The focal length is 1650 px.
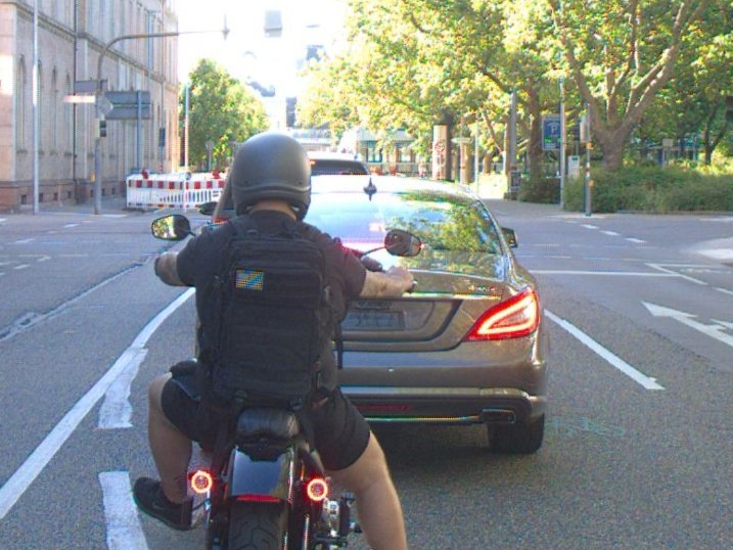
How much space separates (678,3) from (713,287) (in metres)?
36.5

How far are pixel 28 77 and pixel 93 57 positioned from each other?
1192 centimetres

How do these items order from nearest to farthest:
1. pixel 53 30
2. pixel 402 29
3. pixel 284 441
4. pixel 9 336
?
pixel 284 441, pixel 9 336, pixel 53 30, pixel 402 29

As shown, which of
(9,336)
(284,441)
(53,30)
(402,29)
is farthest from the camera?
(402,29)

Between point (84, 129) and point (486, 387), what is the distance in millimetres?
53713

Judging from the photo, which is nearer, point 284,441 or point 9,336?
point 284,441

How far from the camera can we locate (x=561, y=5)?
193 ft

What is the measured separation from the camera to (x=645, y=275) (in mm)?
24196

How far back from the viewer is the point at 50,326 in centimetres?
1599

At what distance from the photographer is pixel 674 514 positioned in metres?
7.44

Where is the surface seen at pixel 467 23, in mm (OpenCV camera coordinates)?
(4351, -10335, 70473)

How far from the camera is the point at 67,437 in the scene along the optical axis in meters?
9.41

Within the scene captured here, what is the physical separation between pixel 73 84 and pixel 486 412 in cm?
5293

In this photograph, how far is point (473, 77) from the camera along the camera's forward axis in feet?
238

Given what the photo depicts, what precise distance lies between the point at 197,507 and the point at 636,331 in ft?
34.3

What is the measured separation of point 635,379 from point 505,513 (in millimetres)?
4787

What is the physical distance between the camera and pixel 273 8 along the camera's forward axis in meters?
51.5

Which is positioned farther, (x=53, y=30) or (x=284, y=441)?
(x=53, y=30)

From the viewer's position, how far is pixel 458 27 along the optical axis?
7003cm

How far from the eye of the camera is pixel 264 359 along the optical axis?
492cm

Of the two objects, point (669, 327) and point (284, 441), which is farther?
point (669, 327)

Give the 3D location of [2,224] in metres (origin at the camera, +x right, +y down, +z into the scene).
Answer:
(-8.86, -1.19, 40.16)

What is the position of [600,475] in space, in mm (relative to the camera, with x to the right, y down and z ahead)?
(1170, 955, 8341)
